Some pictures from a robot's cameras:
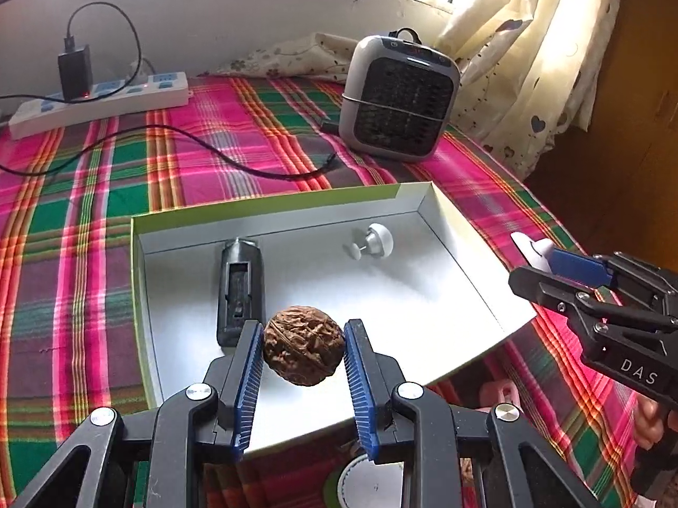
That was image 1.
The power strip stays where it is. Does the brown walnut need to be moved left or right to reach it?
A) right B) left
B) left
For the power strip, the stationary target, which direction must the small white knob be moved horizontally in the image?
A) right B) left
B) left
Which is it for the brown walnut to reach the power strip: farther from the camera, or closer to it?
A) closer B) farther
B) farther
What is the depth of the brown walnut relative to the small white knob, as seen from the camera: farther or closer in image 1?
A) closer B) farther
A) closer
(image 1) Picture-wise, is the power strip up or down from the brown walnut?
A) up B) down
A) up
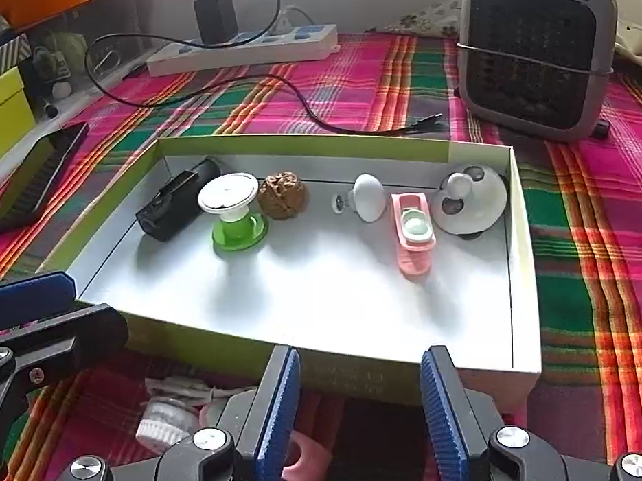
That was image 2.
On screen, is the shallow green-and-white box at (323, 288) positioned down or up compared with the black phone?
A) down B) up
A) down
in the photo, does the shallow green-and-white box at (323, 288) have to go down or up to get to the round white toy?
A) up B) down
A) up
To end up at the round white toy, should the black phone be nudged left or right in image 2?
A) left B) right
B) right
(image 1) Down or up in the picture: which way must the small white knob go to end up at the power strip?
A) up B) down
A) up
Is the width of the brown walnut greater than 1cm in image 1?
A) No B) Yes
B) Yes
